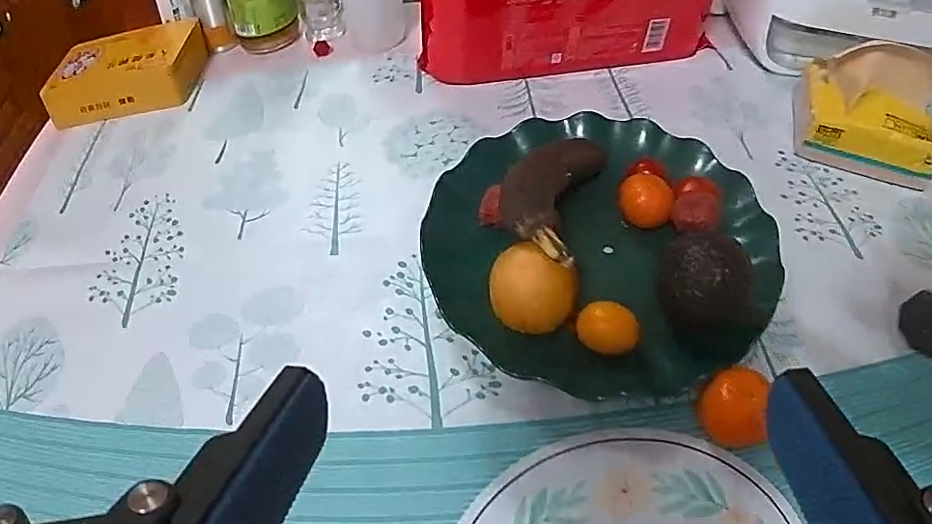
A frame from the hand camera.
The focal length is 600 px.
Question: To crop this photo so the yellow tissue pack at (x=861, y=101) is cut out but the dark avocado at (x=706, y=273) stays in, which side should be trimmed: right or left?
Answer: Right.

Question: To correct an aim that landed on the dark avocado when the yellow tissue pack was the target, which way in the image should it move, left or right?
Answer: Right.

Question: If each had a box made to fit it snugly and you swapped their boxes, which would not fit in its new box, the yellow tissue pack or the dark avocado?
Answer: The yellow tissue pack.

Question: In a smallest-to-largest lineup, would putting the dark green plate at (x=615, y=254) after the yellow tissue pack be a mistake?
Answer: No.

